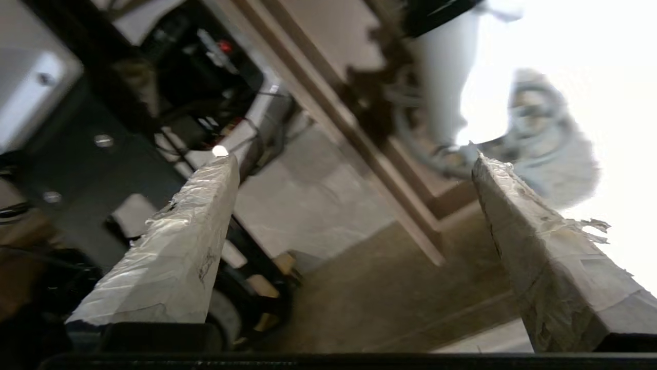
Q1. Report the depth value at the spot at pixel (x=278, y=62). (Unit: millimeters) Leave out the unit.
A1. 586

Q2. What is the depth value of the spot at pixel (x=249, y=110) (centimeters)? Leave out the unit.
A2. 86.4

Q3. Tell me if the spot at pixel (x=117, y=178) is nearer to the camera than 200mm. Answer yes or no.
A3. no

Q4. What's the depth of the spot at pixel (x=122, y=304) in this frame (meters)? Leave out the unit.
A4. 0.065

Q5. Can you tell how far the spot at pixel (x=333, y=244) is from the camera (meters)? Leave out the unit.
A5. 1.253

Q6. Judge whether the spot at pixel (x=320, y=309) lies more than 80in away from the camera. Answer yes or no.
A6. no

